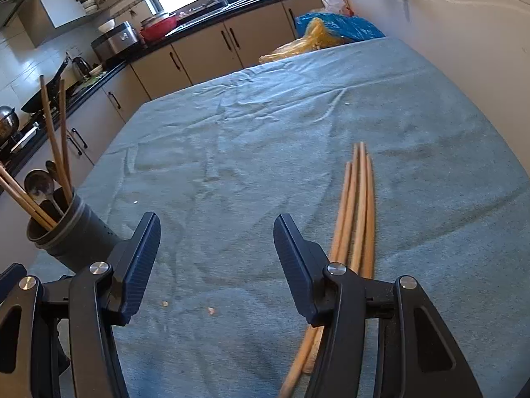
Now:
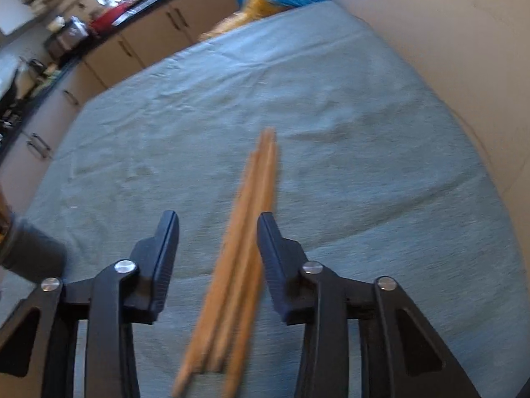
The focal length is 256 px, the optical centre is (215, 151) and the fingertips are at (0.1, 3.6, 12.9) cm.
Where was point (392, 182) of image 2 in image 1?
[468, 193]
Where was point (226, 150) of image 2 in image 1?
[320, 159]
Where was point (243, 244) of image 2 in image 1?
[351, 244]
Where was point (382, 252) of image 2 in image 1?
[466, 248]
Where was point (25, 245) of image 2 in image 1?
[84, 234]
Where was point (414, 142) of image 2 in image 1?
[480, 163]
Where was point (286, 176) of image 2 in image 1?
[381, 185]
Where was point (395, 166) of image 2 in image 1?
[469, 181]
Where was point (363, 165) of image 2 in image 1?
[444, 179]
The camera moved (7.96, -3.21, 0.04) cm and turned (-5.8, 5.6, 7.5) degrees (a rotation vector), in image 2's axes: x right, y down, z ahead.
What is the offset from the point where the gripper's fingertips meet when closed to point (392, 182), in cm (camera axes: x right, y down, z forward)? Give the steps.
In image 1: (468, 193)
Lens distortion: noticeable, but triangulation still works here
With the camera's turn undone = (468, 193) rotated by (5.8, -5.6, -7.5) degrees = (423, 136)
Disparity in y = 136 - 182 = -46 px
Pixels from centre = 136 - 151 = -15 px
Depth = (focal length * move down - pixels from centre * move ahead) / disparity = (256 * (-3.21) - (-15) * 0.04) / (-46) = (-821.76 - (-0.6)) / (-46) = -821.16 / (-46) = 17.9 cm
Right of the camera ≈ 15.2 cm
Down from the camera ≈ 2.6 cm
Offset = (right, down, depth) - fingertips = (15.2, 2.6, 17.9) - (0.1, 3.6, 12.9) = (15.1, -1.0, 5.0) cm
If I closed now, would that point be between the fingertips? no
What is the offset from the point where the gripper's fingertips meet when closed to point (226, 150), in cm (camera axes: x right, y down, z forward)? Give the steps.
In image 1: (320, 159)
Lens distortion: too large to triangulate
Depth ≈ 28.7 cm
Right of the camera = (x - centre x) * depth / focal length = (226 - 215) * 28.7 / 256 = 1.2 cm
Down from the camera = (y - centre y) * depth / focal length = (150 - 151) * 28.7 / 256 = -0.1 cm
Offset = (right, down, depth) - fingertips = (1.2, -0.1, 28.7) - (0.1, 3.6, 12.9) = (1.1, -3.7, 15.8) cm
If I closed now, would that point be between the fingertips? no
